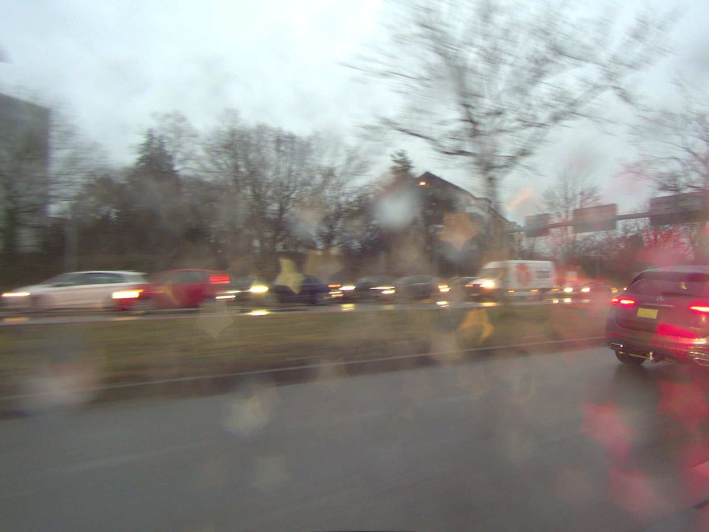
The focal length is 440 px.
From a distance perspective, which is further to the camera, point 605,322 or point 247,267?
point 247,267

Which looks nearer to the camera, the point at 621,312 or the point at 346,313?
the point at 621,312

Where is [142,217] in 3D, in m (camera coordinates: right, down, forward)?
(-16.60, -3.65, 34.66)

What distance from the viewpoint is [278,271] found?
37.0 m

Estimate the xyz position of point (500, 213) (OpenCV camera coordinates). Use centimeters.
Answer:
(496, -171, 1467)

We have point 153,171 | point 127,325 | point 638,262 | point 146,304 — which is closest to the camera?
point 638,262

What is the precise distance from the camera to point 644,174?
756 inches

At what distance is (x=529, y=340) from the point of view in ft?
26.6

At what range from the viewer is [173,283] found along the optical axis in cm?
1574

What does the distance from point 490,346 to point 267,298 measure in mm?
14762

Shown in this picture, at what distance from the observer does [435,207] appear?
43.4 m

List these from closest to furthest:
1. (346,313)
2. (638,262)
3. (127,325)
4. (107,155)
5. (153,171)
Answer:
(638,262) → (127,325) → (346,313) → (107,155) → (153,171)

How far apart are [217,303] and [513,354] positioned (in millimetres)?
11744

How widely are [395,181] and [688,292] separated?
147 feet

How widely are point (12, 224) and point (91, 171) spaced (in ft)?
18.1

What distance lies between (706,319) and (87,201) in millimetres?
34636

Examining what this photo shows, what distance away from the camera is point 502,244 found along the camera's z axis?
14687 mm

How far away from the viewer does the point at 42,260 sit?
3047cm

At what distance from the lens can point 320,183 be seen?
38.1m

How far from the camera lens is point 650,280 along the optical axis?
5.53m

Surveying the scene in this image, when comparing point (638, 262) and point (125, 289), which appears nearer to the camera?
point (638, 262)

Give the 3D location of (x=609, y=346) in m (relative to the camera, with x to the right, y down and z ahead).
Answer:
(3.42, 1.04, 5.76)

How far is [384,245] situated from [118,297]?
31.9 metres
